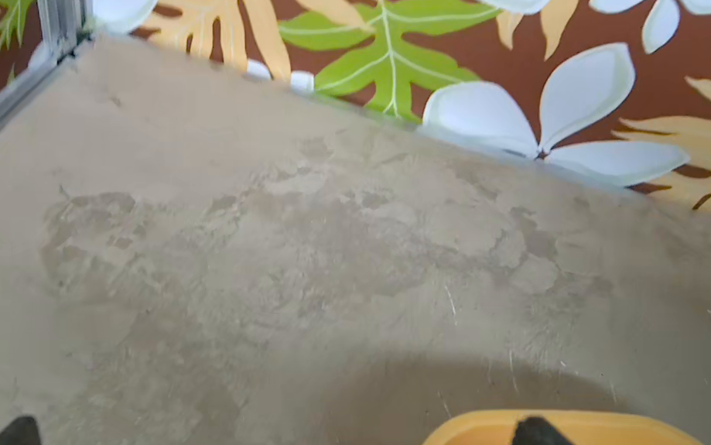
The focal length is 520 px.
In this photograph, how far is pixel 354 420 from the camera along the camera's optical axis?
0.29 meters

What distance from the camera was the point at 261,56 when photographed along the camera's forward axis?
19.05 inches

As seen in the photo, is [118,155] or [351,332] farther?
[118,155]

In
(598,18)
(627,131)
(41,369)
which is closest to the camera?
(41,369)

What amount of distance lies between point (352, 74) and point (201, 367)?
301mm

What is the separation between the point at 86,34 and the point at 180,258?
289 mm

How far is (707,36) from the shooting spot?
43.1cm

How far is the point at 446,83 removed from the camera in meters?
0.48

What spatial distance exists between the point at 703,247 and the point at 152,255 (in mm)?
431

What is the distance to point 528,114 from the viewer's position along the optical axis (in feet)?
1.62

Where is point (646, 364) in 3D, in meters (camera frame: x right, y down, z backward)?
(0.179, 0.080, -0.373)

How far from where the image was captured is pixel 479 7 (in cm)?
43.2

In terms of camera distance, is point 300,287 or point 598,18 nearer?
point 300,287

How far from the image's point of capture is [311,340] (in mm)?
310

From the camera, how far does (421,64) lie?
0.47 meters

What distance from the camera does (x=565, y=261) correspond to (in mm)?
414

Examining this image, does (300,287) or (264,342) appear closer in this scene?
(264,342)

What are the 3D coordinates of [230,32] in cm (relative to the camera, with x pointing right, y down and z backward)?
(-12.0, -17.1, -47.1)

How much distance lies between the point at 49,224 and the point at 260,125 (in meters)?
0.18

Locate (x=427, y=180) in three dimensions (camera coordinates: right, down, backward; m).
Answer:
(0.055, -0.034, -0.430)

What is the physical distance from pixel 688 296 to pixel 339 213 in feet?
0.85

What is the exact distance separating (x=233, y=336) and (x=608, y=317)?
0.833 feet

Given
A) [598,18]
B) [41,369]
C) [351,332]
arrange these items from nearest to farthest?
[41,369]
[351,332]
[598,18]
